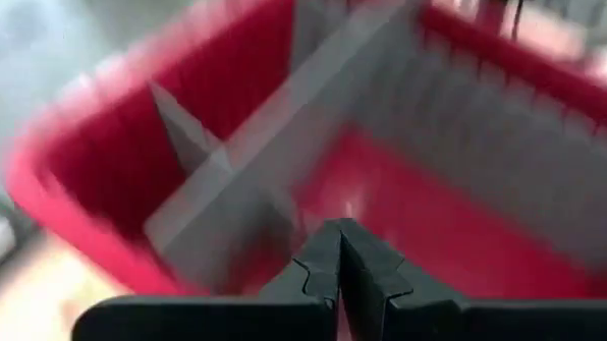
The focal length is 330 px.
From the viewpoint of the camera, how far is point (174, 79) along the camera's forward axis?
0.925ft

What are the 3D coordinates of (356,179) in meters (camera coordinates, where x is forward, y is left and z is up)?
(0.422, -0.069, -0.012)

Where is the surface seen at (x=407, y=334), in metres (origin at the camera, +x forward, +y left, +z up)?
(0.050, -0.016, -0.025)

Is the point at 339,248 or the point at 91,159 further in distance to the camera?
the point at 91,159

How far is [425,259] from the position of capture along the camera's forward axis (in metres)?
0.38

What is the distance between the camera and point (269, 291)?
0.06 m

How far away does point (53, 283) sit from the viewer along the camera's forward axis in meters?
0.37

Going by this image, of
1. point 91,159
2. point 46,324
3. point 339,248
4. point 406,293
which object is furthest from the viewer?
point 46,324

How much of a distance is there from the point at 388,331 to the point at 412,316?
0.040 ft

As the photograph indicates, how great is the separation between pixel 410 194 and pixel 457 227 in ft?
0.23

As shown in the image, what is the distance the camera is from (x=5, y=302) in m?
0.36

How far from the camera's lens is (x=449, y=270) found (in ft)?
1.23

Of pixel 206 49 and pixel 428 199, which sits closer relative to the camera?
pixel 206 49

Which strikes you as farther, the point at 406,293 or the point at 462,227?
the point at 462,227

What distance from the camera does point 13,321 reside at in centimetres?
35.3

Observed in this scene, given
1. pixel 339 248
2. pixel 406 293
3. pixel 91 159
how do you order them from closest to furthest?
1. pixel 406 293
2. pixel 339 248
3. pixel 91 159

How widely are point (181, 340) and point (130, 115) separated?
25.9cm

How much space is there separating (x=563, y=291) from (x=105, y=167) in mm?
488

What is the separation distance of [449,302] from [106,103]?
0.862 ft

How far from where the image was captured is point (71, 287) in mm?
373

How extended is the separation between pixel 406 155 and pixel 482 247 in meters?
0.15

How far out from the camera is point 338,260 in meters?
0.07

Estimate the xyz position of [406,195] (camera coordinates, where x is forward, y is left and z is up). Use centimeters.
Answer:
(41.8, -13.2, -3.3)
